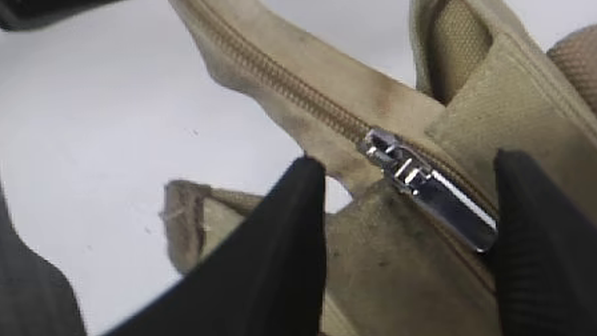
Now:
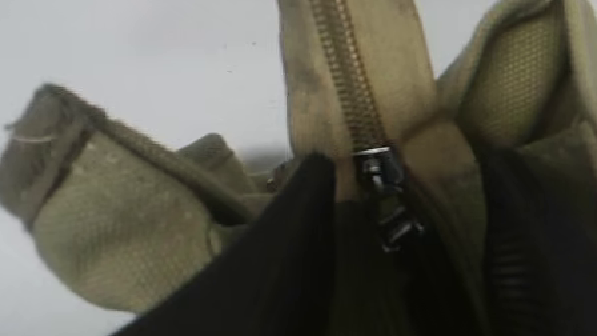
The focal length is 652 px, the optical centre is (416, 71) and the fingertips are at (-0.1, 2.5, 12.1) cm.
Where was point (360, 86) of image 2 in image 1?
[334, 110]
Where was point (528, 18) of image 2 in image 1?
[439, 5]
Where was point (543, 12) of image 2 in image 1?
out of view
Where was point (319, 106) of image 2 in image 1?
[318, 135]
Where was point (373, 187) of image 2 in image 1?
[380, 160]
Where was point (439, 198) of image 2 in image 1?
[429, 147]
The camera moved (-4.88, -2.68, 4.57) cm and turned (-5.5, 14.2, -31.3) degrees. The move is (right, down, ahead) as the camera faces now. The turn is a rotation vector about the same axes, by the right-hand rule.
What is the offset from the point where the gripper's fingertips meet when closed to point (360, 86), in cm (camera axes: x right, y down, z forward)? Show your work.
Same point in image 1: (334, 110)
Lens distortion: small
Corrected for the turn = (334, 110) rotated by (5.5, -14.2, 31.3) degrees = (177, -46)
Shift in x = 177 - 360 = -183 px
Pixels from centre = 177 - 416 = -239 px
Depth = (focal length * move right - pixels from centre * move ahead) / shift = (652 * (-4.88) - (-239) * 4.57) / (-183) = (-3181.76 - (-1092.23)) / (-183) = -2089.53 / (-183) = 11.4 cm
Right of the camera = (x - centre x) * depth / focal length = (360 - 416) * 11.4 / 652 = -1.0 cm
Down from the camera = (y - centre y) * depth / focal length = (86 - 71) * 11.4 / 652 = 0.3 cm
Offset = (right, down, depth) - fingertips = (-1.0, 0.3, 11.4) - (-0.1, 2.5, 12.1) = (-0.9, -2.2, -0.7) cm
Between the fingers? no
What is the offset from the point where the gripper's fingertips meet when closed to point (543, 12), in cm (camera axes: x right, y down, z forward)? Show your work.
Same point in image 1: out of view, so can't triangulate
Depth by eye: about 12.5 cm
Right of the camera = (x - centre x) * depth / focal length = (543 - 416) * 12.5 / 652 = 2.4 cm
Down from the camera = (y - centre y) * depth / focal length = (12 - 71) * 12.5 / 652 = -1.1 cm
Offset = (right, down, depth) - fingertips = (2.4, -1.1, 12.5) - (-0.1, 2.5, 12.1) = (2.5, -3.6, 0.4) cm
Between the fingers? no
